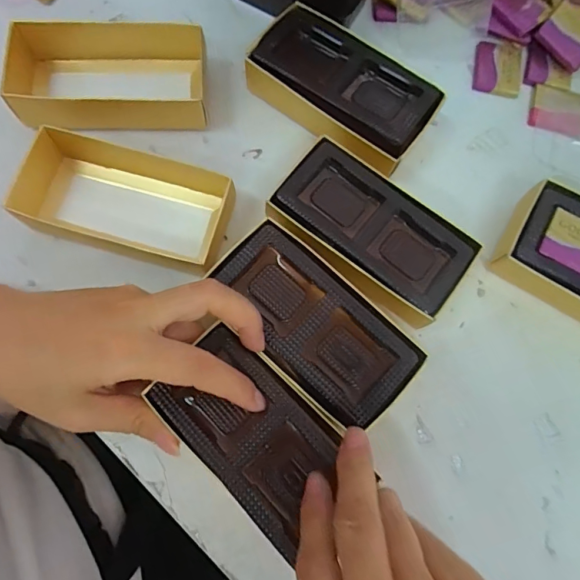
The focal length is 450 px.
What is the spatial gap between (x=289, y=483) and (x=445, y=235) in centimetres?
15.7

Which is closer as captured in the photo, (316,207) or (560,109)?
(316,207)

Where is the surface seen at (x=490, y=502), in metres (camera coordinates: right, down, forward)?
(0.110, 0.117, 0.246)

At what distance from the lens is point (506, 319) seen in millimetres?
275

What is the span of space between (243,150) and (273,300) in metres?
0.111

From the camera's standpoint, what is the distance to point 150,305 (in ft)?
0.675

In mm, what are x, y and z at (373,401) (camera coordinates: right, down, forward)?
(43, 57, 228)

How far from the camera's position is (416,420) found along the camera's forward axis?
258 mm

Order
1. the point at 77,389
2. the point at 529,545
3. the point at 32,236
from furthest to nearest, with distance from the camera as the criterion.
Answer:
the point at 32,236, the point at 529,545, the point at 77,389

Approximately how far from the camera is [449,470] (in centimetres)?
25.0

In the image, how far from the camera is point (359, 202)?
0.258 meters

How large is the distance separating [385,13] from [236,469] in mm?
319

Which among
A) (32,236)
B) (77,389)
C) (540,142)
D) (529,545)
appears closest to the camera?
(77,389)

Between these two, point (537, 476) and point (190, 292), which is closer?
point (190, 292)

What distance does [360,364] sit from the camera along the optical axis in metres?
0.236

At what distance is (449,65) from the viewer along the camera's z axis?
1.045 ft

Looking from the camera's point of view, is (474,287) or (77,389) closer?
(77,389)

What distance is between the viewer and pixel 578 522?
24.8cm

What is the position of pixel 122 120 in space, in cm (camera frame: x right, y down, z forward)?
(-10.6, -10.8, 28.4)

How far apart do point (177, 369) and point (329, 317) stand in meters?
0.085

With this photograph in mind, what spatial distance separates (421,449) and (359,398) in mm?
57

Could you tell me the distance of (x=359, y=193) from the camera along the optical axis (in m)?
0.259

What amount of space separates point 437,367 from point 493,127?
172 millimetres
